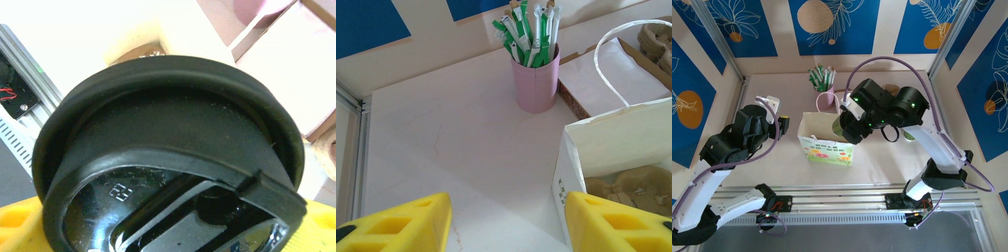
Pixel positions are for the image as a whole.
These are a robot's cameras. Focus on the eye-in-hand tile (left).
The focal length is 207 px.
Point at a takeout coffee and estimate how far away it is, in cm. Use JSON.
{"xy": [168, 157], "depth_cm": 4.9}
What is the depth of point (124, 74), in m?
0.059
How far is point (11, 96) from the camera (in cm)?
44.2
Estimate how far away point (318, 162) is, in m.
0.398
